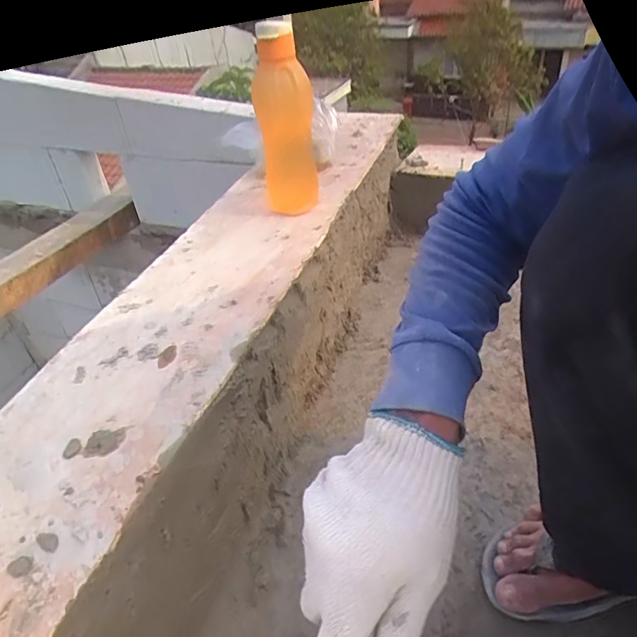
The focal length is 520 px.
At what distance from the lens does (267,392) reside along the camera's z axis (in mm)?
617

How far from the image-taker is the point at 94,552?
1.268 ft

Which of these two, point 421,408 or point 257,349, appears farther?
point 257,349

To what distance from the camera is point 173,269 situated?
68.7 cm

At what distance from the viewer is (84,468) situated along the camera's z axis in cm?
45.1

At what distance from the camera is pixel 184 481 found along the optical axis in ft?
1.566

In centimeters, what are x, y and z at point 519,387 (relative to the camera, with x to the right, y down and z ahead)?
(29.0, 9.9, 75.5)

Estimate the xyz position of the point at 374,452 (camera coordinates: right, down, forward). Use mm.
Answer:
(39, 93, 364)

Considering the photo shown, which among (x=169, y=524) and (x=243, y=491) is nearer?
(x=169, y=524)

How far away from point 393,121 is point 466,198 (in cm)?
70.3

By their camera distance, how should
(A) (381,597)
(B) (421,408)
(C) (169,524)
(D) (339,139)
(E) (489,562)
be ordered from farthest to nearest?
(D) (339,139) > (E) (489,562) > (C) (169,524) > (B) (421,408) > (A) (381,597)

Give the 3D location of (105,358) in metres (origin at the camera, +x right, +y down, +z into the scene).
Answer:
(-0.227, 0.043, 0.558)

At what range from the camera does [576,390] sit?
322 millimetres

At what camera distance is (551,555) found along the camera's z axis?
0.534 meters

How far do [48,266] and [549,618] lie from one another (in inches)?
47.77

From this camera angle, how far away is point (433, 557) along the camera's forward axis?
335 mm

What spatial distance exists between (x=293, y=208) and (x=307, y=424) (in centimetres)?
31.9

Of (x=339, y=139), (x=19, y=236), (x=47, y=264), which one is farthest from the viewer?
(x=19, y=236)

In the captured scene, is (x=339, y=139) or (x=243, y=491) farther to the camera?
(x=339, y=139)

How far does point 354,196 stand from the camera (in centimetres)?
85.1

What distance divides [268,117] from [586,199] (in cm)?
47.3

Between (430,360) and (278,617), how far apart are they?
36.4 cm

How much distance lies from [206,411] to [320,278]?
308 millimetres
